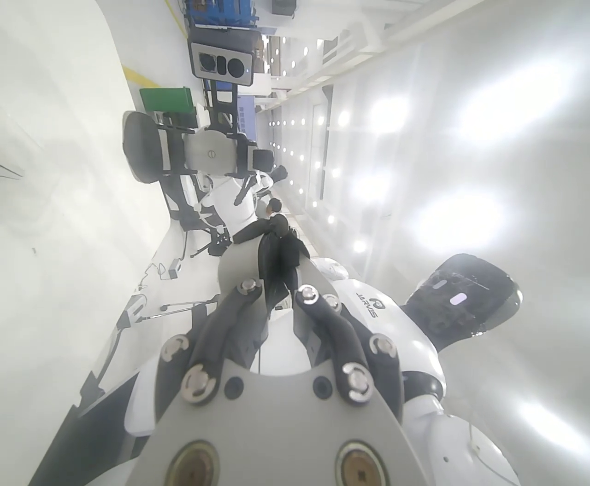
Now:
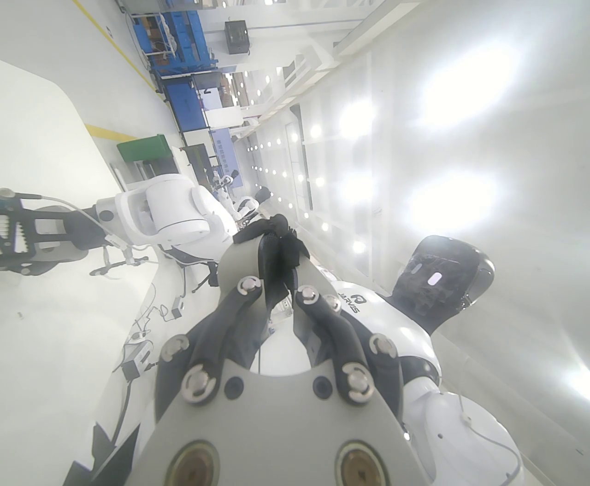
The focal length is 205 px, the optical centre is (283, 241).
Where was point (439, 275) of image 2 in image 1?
[463, 296]
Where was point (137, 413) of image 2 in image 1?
[122, 360]
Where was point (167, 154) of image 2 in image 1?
[190, 111]
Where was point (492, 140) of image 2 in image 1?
[524, 166]
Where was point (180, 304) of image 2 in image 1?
[178, 266]
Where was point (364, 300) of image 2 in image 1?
[382, 305]
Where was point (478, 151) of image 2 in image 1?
[506, 175]
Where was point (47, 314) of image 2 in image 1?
[60, 255]
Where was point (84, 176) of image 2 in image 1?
[110, 113]
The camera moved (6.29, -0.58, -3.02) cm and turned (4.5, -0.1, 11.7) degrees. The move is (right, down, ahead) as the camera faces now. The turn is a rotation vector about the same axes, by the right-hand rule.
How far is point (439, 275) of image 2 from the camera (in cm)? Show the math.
In image 1: (463, 296)
Lens distortion: small
Corrected for the turn = (463, 296) rotated by (-4.5, 0.1, -11.7) degrees = (476, 275)
Disparity in x = 476 - 439 = 37 px
Pixels from centre = 476 - 283 = 193 px
Depth = (focal length * move right - pixels from centre * move ahead) / disparity = (205 * 6.29 - 193 * (-3.02)) / 37 = (1289.45 - (-582.86)) / 37 = 1872.31 / 37 = 50.6 cm
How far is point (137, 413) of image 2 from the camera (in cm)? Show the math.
In image 1: (122, 360)
Lens distortion: small
Corrected for the turn = (122, 360) rotated by (-4.5, 0.1, -11.7) degrees = (144, 415)
Disparity in x = 144 - 137 = 7 px, too small to triangulate
Estimated depth: about 136.5 cm
